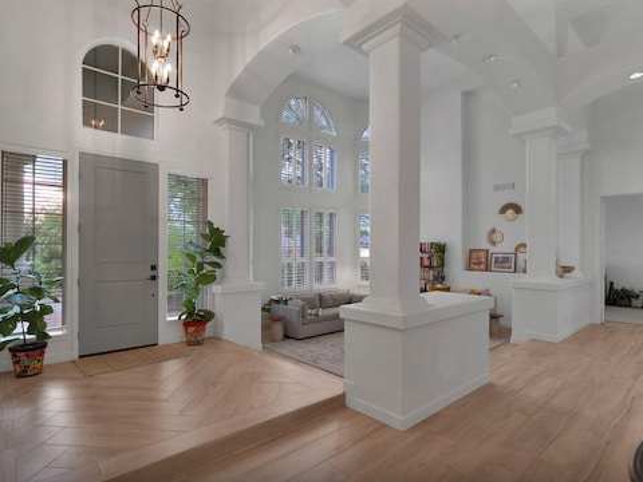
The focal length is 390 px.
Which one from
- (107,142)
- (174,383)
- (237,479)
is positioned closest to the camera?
(237,479)

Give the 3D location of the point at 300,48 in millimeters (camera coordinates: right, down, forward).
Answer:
(-237, -2185, 4484)

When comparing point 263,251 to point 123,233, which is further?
point 263,251

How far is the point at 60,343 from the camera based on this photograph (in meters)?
4.13

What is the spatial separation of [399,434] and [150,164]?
403 centimetres

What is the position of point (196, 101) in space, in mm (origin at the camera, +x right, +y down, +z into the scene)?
(-1643, -1835, 5171)

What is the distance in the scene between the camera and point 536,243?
540 cm

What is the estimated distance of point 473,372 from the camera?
3.47 metres

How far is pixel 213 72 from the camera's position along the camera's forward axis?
5296 mm

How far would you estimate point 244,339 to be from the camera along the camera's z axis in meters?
5.28

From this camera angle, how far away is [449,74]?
7.95m

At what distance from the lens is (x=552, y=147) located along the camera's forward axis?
17.8 ft

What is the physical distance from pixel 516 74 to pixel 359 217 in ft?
18.0

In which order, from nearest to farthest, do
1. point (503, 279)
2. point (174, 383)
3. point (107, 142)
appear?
point (174, 383) < point (107, 142) < point (503, 279)

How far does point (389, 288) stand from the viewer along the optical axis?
2.97m

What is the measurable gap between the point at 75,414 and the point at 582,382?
4316 millimetres

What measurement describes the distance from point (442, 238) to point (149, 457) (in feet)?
24.7

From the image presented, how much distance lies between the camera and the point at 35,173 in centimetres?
405

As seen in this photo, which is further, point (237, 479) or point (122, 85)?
point (122, 85)

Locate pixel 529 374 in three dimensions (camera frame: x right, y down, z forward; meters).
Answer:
(2.07, 1.33, 3.93)

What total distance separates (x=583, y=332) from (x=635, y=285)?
4.90m

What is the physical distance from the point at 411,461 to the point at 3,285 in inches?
147

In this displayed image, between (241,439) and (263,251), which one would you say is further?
(263,251)
